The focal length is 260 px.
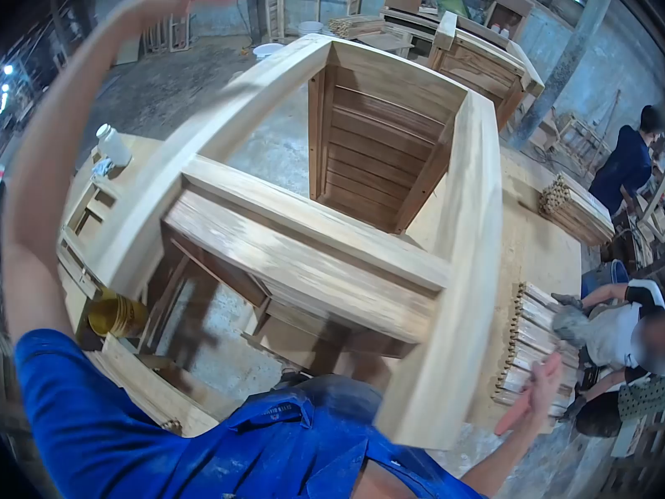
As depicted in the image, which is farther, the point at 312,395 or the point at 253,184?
the point at 312,395

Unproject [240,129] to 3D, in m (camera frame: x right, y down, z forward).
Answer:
(-0.089, -0.115, 0.217)

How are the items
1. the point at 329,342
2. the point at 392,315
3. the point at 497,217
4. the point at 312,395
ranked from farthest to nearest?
the point at 329,342
the point at 312,395
the point at 497,217
the point at 392,315

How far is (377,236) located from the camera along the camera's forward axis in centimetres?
16.9

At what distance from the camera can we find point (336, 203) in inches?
28.87

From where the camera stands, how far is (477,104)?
0.263 meters

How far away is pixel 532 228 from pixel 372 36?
1.991m

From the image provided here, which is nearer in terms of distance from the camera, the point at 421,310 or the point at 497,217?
the point at 421,310

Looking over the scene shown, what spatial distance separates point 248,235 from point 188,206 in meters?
0.058

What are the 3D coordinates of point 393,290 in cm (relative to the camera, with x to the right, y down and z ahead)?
(4.1, 2.8, 16.8)

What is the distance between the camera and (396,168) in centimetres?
54.0

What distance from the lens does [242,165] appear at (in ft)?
5.650

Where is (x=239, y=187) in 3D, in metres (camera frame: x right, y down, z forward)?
(-0.066, -0.044, 0.169)

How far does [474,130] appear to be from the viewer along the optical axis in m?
0.234

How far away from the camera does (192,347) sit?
128.2 cm

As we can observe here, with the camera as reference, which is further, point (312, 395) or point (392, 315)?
point (312, 395)

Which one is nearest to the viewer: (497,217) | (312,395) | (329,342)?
(497,217)

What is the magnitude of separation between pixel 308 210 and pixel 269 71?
19.4 cm

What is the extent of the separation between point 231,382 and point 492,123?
1561 mm

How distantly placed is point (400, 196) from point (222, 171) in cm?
51.6

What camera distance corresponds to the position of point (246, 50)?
7.975 ft

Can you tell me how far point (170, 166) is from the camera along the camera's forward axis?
0.561 feet

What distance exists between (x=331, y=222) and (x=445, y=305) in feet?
0.308
